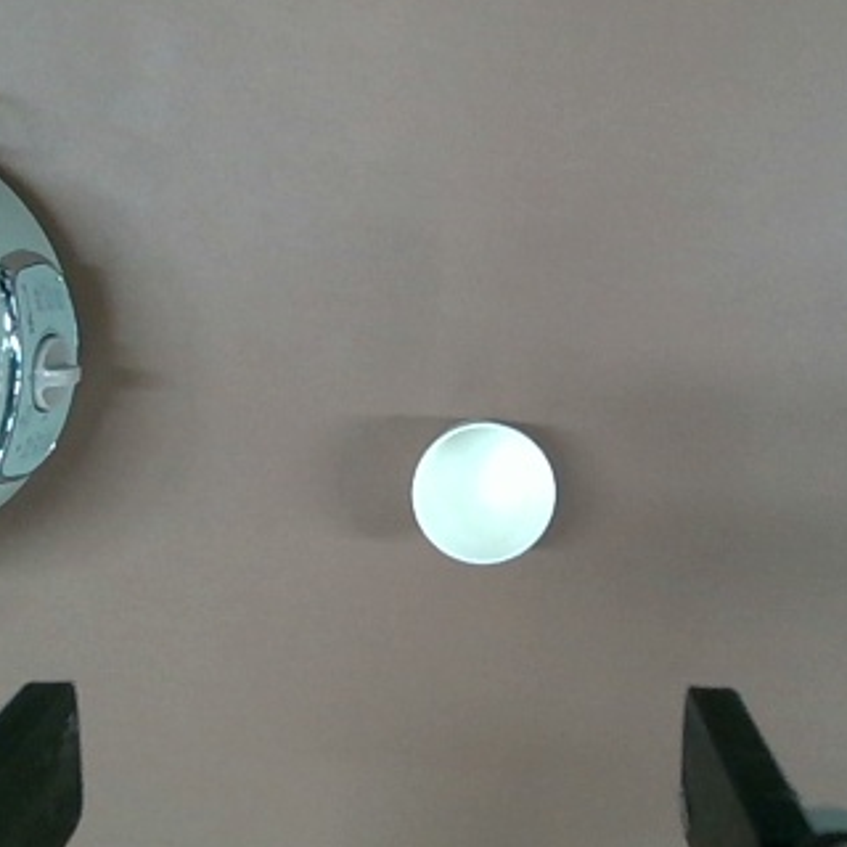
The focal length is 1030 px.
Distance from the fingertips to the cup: 16 inches.
